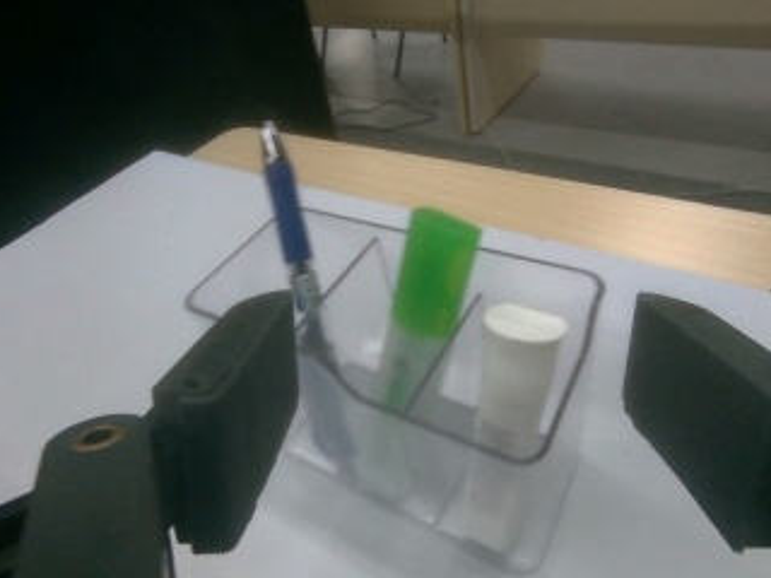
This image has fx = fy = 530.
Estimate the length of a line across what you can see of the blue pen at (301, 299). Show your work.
Real span ≈ 13.8 cm
Endpoints: (265, 124), (336, 464)
Span in the image = √((336 − 265)² + (464 − 124)²) = 347 px
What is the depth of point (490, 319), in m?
0.172
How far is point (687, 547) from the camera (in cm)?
19.3
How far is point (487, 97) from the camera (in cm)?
178.4
